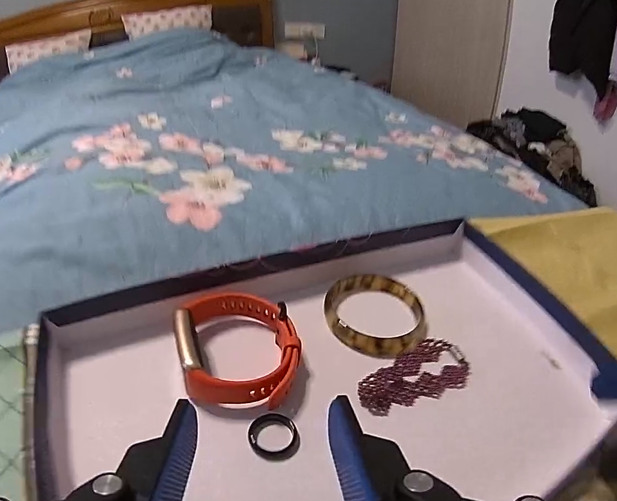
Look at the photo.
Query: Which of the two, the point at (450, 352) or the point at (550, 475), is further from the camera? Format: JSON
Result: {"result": "point at (450, 352)"}
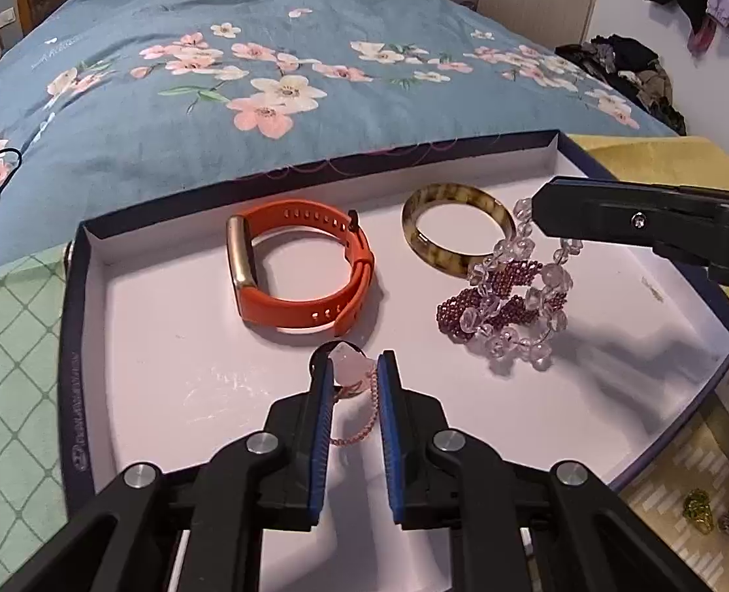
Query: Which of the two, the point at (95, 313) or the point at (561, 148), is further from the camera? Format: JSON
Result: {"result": "point at (561, 148)"}
